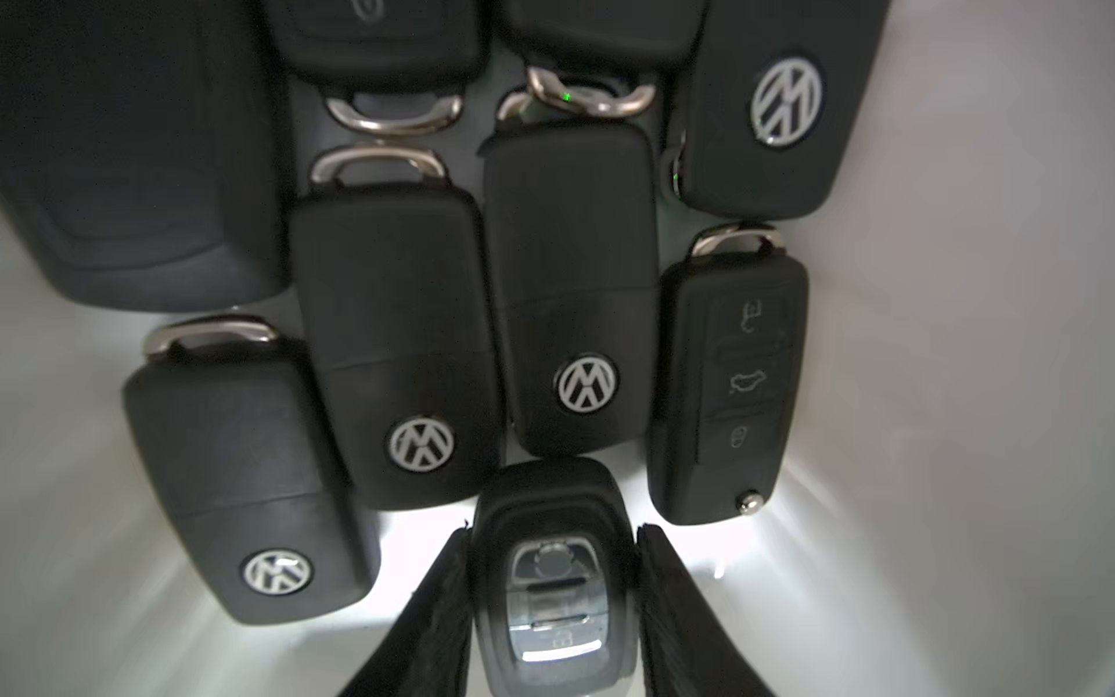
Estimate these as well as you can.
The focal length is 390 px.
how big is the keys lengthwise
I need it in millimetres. 58
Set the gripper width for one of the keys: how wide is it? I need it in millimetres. 31
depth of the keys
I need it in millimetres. 68
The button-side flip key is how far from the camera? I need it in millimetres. 83
